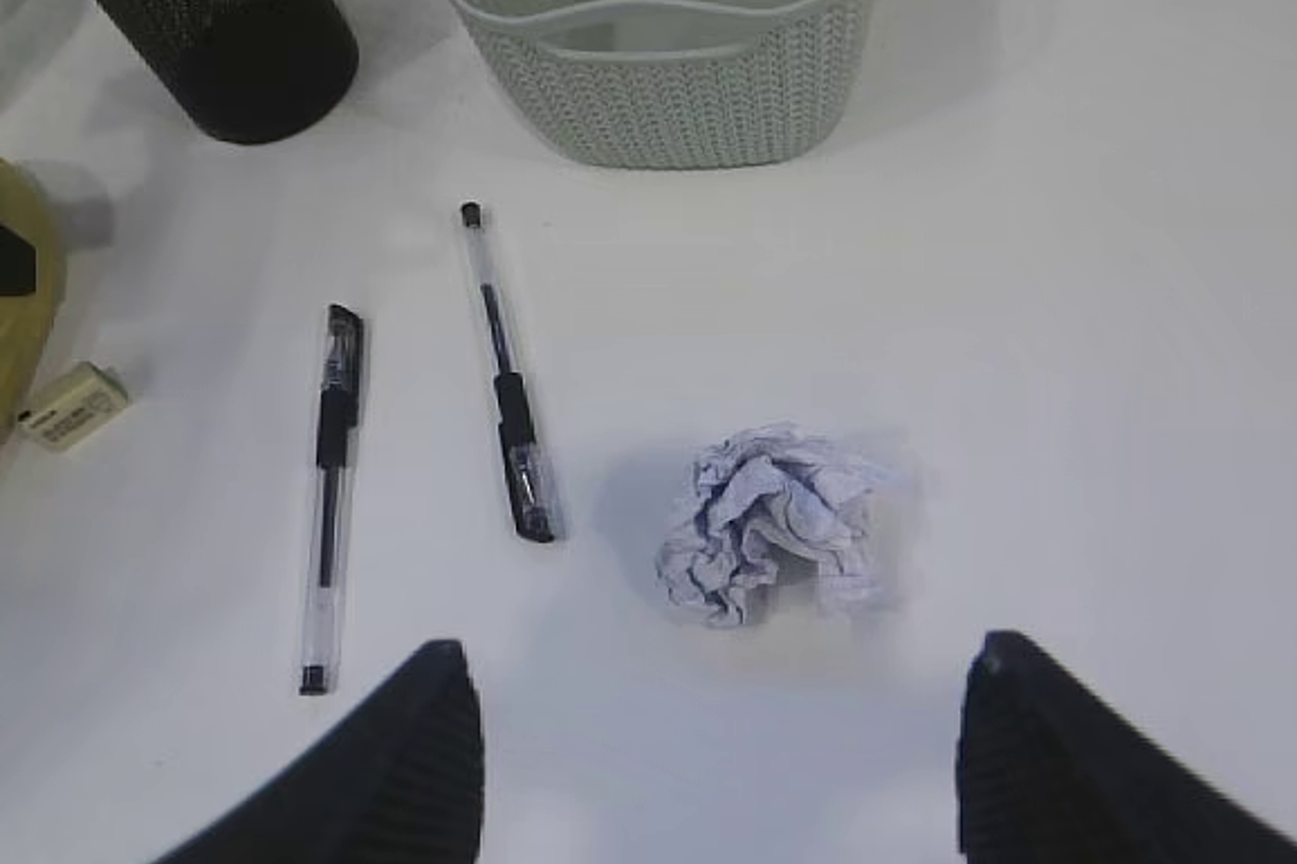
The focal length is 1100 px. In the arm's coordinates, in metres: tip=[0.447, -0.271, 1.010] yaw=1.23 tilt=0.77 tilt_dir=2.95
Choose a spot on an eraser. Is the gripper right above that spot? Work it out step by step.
Eraser: at (77, 402)
Spot straight below the gripper: (806, 767)
Gap right in the picture ~ -0.266 m
Gap up in the picture ~ 0.136 m
Picture right, in the arm's axes = (cos(yaw), sin(yaw)) = (cos(1.23), sin(1.23)) = (0.334, 0.942)
Picture up, in the arm's axes = (-sin(yaw), cos(yaw)) = (-0.942, 0.334)
Move = gap right * picture right + gap up * picture up = -0.266 * (0.334, 0.942) + 0.136 * (-0.942, 0.334) = (-0.217, -0.205) m
Goal = tip + move = (0.447, -0.271) + (-0.217, -0.205) = (0.230, -0.476) m
Length of the move = sqrt((-0.217)**2 + (-0.205)**2) = 0.299 m
Lined up (within 0.02 m)? 0.299 >= 0.02, so no
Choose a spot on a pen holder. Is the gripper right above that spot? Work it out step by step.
Pen holder: at (236, 21)
Spot straight below the gripper: (806, 767)
Gap right in the picture ~ -0.209 m
Gap up in the picture ~ 0.280 m
Picture right, in the arm's axes = (cos(yaw), sin(yaw)) = (cos(1.23), sin(1.23)) = (0.334, 0.942)
Picture up, in the arm's axes = (-sin(yaw), cos(yaw)) = (-0.942, 0.334)
Move = gap right * picture right + gap up * picture up = -0.209 * (0.334, 0.942) + 0.280 * (-0.942, 0.334) = (-0.334, -0.103) m
Goal = tip + move = (0.447, -0.271) + (-0.334, -0.103) = (0.113, -0.374) m
Length of the move = sqrt((-0.334)**2 + (-0.103)**2) = 0.350 m
Lined up (within 0.02 m)? 0.350 >= 0.02, so no
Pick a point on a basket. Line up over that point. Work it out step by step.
Basket: at (651, 54)
Spot straight below the gripper: (806, 767)
Gap right in the picture ~ -0.040 m
Gap up in the picture ~ 0.223 m
Picture right, in the arm's axes = (cos(yaw), sin(yaw)) = (cos(1.23), sin(1.23)) = (0.334, 0.942)
Picture up, in the arm's axes = (-sin(yaw), cos(yaw)) = (-0.942, 0.334)
Move = gap right * picture right + gap up * picture up = -0.040 * (0.334, 0.942) + 0.223 * (-0.942, 0.334) = (-0.223, 0.037) m
Goal = tip + move = (0.447, -0.271) + (-0.223, 0.037) = (0.224, -0.234) m
Length of the move = sqrt((-0.223)**2 + 0.037**2) = 0.226 m
Already lined up (within 0.02 m)? 0.226 >= 0.02, so no
